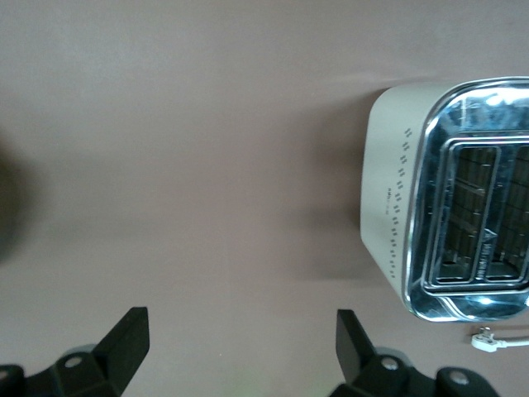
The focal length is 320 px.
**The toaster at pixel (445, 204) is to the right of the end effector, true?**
yes

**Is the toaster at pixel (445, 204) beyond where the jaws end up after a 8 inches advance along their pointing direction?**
no

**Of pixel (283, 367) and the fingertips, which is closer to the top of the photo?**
the fingertips

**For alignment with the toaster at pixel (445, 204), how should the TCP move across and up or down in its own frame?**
7.1 inches to the right and 1.5 inches up

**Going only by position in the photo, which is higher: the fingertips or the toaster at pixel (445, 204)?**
the toaster at pixel (445, 204)

